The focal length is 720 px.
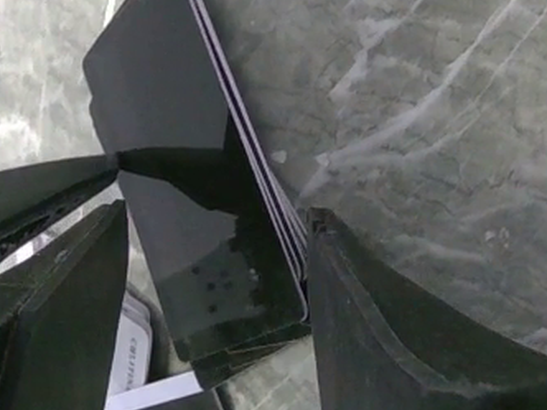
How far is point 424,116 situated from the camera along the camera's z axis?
5.16 inches

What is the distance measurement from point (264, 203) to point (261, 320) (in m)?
0.027

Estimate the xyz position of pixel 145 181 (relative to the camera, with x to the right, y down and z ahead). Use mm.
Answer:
(-34, -6, 189)

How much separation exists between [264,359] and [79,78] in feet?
0.357

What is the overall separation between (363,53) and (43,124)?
148 mm

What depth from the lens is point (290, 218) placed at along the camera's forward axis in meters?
0.157

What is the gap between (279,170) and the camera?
0.162 m

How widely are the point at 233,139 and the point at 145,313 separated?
0.074 m

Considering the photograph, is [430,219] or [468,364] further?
[430,219]

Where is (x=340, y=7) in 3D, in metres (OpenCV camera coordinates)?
(0.013, -0.040, 0.141)

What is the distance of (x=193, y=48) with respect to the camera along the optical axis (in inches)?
6.50

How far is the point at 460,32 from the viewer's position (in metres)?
0.123

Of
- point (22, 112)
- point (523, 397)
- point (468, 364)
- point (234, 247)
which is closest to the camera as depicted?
point (523, 397)

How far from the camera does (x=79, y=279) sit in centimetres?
10.6

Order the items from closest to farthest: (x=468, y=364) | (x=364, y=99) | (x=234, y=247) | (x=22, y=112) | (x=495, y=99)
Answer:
(x=468, y=364) < (x=495, y=99) < (x=364, y=99) < (x=234, y=247) < (x=22, y=112)

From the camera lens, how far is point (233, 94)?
0.161 m

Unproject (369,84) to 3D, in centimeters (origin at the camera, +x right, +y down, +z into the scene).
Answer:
(1.9, -2.4, 13.9)

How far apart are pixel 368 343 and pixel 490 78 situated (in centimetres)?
5.9

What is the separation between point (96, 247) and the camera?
0.389ft

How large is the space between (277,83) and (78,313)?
0.074 meters

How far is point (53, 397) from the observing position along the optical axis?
93 millimetres

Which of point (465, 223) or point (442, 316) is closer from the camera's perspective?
point (442, 316)

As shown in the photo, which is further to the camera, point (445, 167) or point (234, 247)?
point (234, 247)
